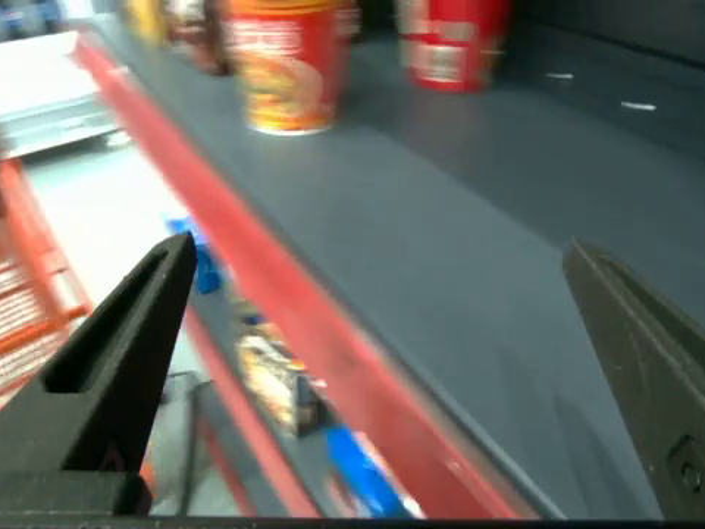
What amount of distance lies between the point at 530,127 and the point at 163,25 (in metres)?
0.383

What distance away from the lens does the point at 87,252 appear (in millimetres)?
1496

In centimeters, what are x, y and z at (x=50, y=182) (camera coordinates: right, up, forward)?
(-108.5, 29.3, 171.0)

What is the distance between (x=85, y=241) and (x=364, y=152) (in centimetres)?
144.3

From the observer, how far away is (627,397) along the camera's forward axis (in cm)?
9.5

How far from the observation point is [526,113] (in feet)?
1.343

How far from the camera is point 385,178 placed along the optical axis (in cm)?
33.9

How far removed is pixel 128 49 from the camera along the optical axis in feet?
1.694

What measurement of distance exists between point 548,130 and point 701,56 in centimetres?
11.1

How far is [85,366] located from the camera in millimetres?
82

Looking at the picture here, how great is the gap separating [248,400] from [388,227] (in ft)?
1.458

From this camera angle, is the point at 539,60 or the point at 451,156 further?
the point at 539,60

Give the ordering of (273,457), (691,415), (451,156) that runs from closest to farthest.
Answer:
(691,415), (451,156), (273,457)

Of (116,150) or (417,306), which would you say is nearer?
(417,306)

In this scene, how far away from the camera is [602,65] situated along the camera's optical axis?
15.78 inches

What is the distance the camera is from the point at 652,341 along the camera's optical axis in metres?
0.086

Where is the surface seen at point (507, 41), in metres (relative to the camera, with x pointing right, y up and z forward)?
(0.148, 0.213, 0.459)

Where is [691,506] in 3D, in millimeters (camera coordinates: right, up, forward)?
(55, -39, 78)

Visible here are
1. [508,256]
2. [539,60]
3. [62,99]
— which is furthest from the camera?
[62,99]

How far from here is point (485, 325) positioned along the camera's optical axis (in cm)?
24.6

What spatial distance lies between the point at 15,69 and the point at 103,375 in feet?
6.517

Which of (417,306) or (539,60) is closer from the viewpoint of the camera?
(417,306)

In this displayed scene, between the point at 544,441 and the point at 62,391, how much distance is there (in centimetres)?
18.7
